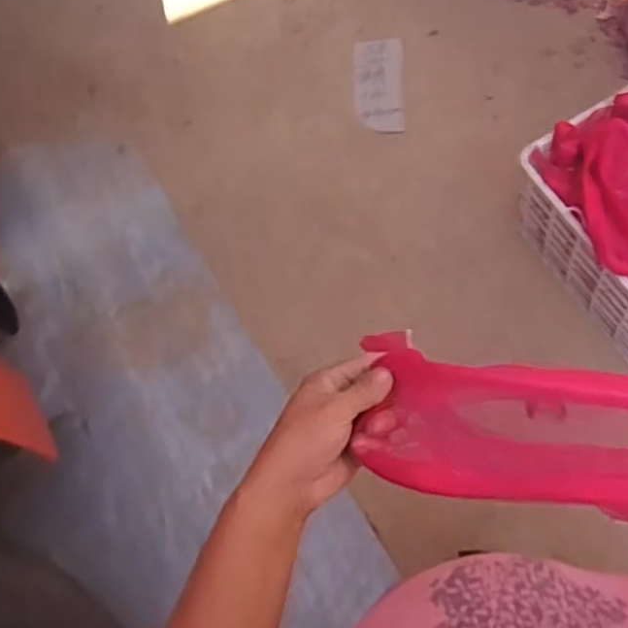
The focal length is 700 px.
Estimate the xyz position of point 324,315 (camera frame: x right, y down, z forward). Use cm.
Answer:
(3.6, -0.5, 159.8)

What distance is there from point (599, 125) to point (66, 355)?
4.075 ft

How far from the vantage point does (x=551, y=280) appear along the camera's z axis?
1498 millimetres

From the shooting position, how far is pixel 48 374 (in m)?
1.703

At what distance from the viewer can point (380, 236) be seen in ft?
5.229

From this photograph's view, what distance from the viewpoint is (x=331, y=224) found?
5.454ft

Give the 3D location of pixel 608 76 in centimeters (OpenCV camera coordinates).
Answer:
(76.8, -62.1, 165.9)

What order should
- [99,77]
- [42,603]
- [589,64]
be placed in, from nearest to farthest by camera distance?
1. [42,603]
2. [589,64]
3. [99,77]

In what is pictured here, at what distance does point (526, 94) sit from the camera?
1.727 metres

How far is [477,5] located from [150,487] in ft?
4.782

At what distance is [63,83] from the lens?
1.952 metres

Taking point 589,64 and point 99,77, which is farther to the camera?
point 99,77

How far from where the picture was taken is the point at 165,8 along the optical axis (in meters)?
1.968

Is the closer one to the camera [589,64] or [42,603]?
[42,603]

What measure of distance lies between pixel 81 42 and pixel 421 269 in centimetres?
116.6

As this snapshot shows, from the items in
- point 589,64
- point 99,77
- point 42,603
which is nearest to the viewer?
point 42,603

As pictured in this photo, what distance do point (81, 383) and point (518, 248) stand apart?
0.986 meters

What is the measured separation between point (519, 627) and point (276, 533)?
219 mm

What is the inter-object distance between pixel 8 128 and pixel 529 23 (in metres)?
1.382

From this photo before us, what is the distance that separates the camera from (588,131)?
1308 mm

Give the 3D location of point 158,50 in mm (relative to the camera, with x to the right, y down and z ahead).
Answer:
(-404, -713, 1917)

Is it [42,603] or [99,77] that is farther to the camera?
[99,77]

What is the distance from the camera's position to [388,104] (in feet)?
5.804
